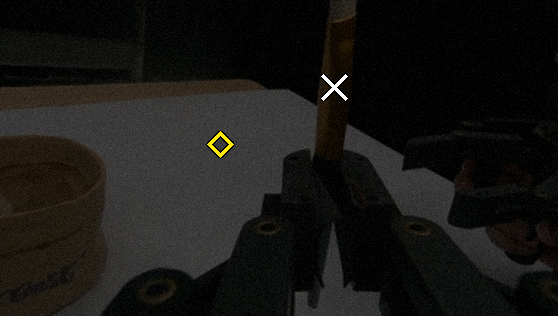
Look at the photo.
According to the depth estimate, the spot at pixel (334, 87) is 8.4 cm from the camera.
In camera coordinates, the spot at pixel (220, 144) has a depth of 39.4 cm.
